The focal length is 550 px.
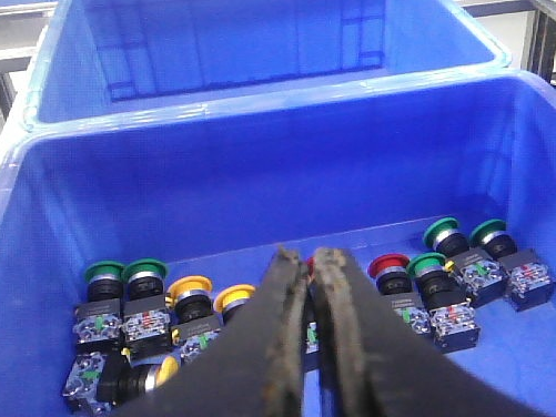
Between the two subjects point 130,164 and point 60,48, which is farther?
point 60,48

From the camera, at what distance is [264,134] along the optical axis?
44.1cm

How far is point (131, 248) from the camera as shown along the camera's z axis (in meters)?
0.49

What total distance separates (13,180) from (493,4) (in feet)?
3.15

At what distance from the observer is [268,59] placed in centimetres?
72.1

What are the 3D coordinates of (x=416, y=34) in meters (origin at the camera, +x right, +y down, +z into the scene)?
(0.165, -0.206, 0.631)

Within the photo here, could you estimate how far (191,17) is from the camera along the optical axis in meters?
0.67

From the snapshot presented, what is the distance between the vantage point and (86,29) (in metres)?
0.65

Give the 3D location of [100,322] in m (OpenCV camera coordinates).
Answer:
(-0.137, 0.087, 0.443)

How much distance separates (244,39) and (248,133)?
307 millimetres

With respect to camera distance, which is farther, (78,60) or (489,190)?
(78,60)

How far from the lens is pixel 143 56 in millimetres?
691

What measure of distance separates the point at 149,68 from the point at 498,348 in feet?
1.71

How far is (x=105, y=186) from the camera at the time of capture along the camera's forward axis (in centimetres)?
44.7

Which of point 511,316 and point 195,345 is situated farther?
point 511,316

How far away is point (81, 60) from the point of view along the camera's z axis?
610 millimetres

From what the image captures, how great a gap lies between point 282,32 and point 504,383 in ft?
1.60

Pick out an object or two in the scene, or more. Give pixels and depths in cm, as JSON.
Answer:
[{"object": "source crate", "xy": [286, 103], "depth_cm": 43.0}]
